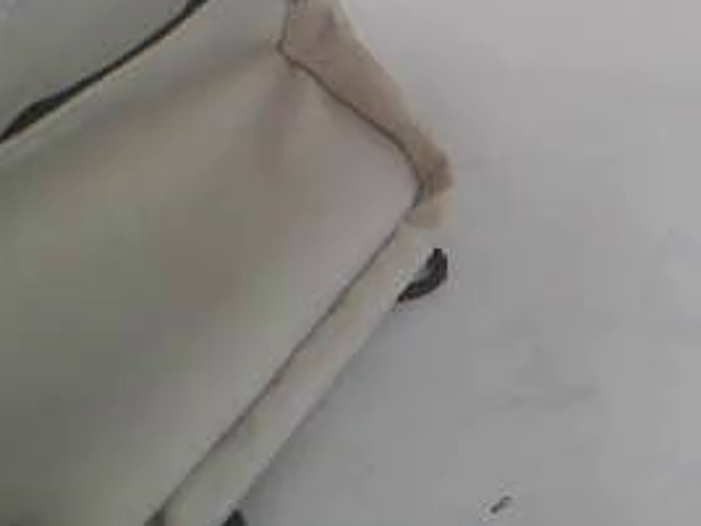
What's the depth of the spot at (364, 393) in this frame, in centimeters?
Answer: Approximately 39.7 cm
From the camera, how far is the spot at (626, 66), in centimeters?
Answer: Approximately 57.2 cm
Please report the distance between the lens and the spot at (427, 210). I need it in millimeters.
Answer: Approximately 451 mm
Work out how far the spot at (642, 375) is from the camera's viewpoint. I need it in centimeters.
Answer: Approximately 39.3 cm
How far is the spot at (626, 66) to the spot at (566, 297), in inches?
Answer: Approximately 7.1 in
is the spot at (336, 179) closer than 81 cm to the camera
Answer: Yep
